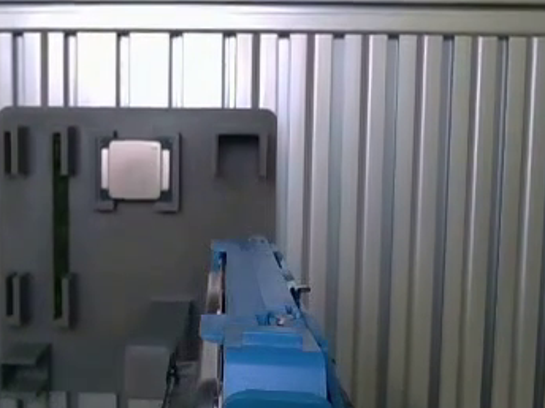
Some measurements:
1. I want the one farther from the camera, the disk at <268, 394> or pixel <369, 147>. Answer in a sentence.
Between the disk at <268, 394> and pixel <369, 147>, the greater distance from the camera belongs to pixel <369, 147>.
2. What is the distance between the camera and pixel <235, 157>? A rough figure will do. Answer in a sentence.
Pixel <235, 157> has a depth from the camera of 453 mm.
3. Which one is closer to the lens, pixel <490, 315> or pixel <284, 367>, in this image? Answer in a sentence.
Between pixel <490, 315> and pixel <284, 367>, the one that comes first in depth is pixel <284, 367>.
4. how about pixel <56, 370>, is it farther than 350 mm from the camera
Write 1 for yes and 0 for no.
1
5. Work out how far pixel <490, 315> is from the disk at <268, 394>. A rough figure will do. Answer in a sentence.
The direct distance between pixel <490, 315> and the disk at <268, 394> works out to 422 mm.
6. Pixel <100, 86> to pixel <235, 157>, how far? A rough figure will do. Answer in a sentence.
A string stretched from pixel <100, 86> to pixel <235, 157> would measure 113 mm.
